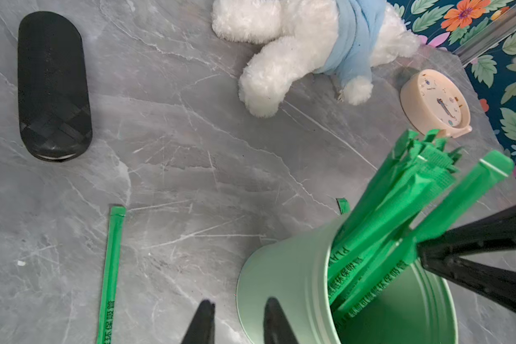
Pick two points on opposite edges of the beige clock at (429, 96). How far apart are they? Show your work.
Actual span: about 12.5 cm
Edge pixels: (418, 73), (450, 136)
Span in pixels = sqrt((450 - 418)^2 + (136 - 73)^2) = 71 px
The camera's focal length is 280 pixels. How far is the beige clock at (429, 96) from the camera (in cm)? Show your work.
Distance from the camera = focal length * actual span / span in pixels = 280 * 12.5 / 71 = 49.3 cm
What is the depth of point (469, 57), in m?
0.694
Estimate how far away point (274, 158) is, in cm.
37.4
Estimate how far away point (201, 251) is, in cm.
29.5
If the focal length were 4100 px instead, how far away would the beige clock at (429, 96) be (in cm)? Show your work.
Distance from the camera = focal length * actual span / span in pixels = 4100 * 12.5 / 71 = 721.8 cm
